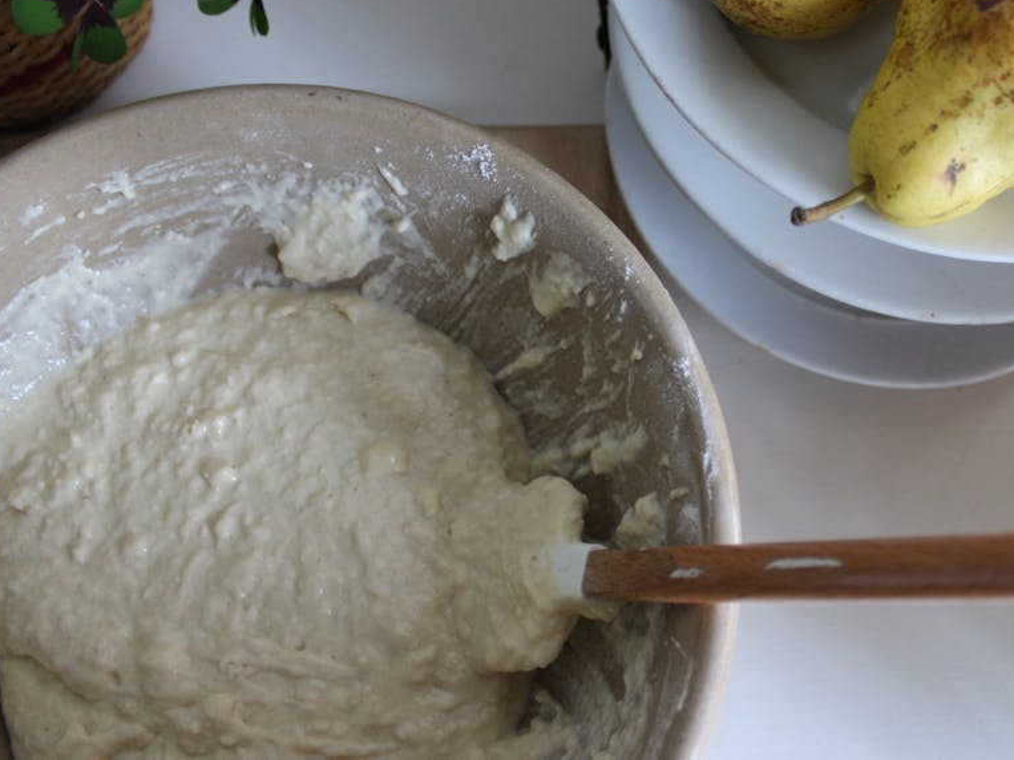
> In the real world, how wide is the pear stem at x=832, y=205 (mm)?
4 millimetres
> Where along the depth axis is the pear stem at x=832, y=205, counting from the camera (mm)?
471 millimetres
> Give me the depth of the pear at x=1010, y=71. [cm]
45.7 centimetres
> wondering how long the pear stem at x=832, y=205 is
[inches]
1.0 inches
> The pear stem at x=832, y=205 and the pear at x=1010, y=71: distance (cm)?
6.1 centimetres
